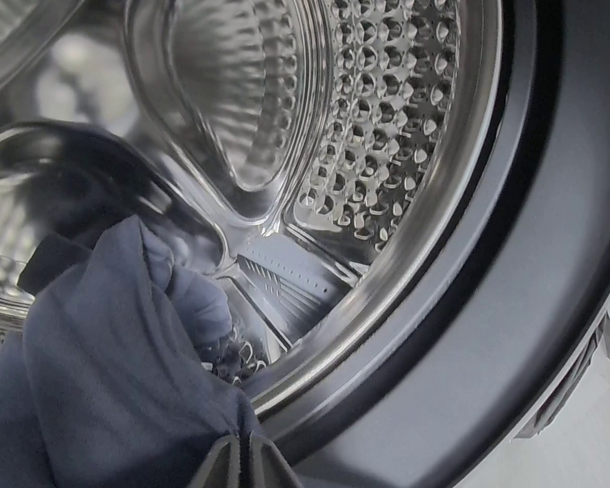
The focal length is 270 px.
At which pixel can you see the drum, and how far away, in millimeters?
(207, 85), 233 millimeters

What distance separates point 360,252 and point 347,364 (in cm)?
15.7

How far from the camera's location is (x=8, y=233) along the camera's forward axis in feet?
0.52

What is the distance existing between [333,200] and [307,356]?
0.20m

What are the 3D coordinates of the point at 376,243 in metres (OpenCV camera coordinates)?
(0.067, -0.002, 0.260)

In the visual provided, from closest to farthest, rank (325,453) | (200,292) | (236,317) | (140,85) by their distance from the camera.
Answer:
(325,453)
(140,85)
(200,292)
(236,317)

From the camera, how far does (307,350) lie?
0.14m

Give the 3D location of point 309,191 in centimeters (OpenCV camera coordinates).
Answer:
(0.7, -6.3, 32.9)

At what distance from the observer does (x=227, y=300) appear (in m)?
0.30

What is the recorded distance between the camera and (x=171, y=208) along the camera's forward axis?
254mm

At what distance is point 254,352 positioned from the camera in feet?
0.81

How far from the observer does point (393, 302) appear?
13.0 cm

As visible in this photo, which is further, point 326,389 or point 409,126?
point 409,126

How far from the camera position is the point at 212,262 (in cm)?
31.0

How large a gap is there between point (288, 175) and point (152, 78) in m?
0.20

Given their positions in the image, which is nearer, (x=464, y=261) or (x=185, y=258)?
(x=464, y=261)

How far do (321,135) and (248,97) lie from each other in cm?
9.3

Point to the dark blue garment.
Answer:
[93,397]

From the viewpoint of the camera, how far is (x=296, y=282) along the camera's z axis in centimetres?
23.4
